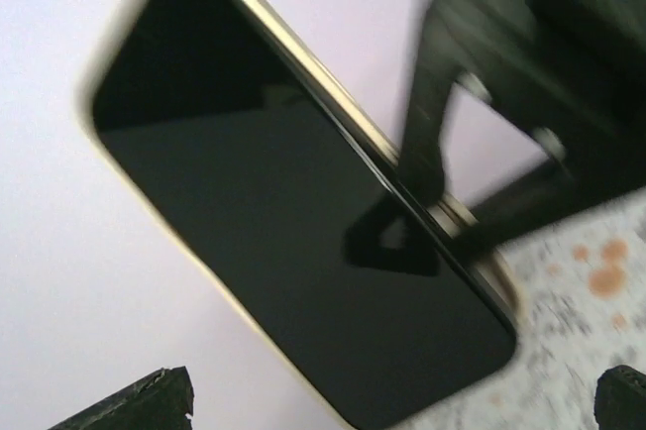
I need the distance between the fingertips and the phone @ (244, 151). [millimeters] 80 millimeters
